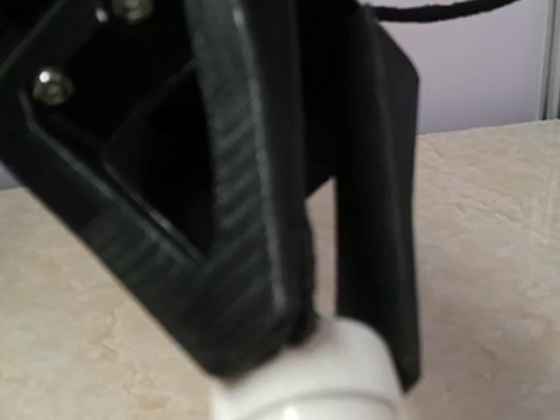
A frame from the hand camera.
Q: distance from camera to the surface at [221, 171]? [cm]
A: 9.6 centimeters
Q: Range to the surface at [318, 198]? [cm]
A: 68.8 centimeters
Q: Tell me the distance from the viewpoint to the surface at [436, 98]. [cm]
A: 89.3 centimeters
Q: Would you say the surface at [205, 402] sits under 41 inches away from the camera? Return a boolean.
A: true
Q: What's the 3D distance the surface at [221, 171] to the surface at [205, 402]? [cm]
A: 35.2 centimeters
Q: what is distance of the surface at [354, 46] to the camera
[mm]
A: 142 millimeters
